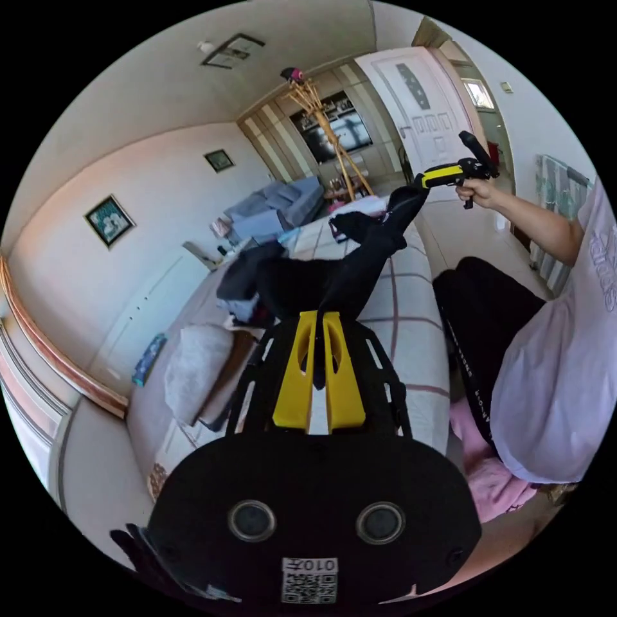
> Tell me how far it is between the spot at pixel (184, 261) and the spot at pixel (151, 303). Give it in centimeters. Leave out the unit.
66
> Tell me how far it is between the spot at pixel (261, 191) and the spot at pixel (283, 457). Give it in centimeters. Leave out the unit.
370
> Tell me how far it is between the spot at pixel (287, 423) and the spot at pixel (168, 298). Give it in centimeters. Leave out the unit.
230
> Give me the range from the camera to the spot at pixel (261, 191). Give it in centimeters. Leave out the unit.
280
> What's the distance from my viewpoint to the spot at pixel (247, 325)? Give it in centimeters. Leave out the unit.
79
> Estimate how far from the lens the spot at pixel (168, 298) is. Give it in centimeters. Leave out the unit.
168
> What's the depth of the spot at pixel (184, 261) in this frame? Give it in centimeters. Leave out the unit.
186
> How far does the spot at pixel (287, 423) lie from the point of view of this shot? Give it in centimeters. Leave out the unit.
6
